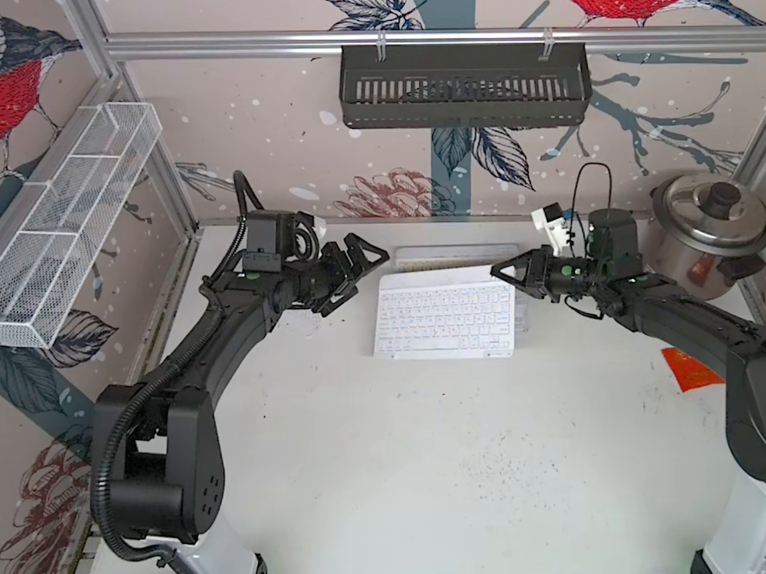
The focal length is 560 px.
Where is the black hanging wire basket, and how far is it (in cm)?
(489, 83), 107.8 cm
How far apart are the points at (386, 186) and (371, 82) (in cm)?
29.6
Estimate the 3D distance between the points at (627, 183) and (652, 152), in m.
0.097
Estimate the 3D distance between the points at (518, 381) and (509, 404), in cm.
5.0
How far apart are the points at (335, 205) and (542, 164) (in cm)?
45.9
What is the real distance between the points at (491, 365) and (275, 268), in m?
0.461
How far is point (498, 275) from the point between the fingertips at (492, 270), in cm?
1.8
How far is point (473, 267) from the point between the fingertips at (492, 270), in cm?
3.1
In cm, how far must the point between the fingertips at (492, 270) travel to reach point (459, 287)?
6.0
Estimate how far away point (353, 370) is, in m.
0.996
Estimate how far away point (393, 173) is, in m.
1.195
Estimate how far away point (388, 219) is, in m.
1.279
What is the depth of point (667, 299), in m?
0.677
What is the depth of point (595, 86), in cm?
104.4
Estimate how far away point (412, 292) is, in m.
0.955
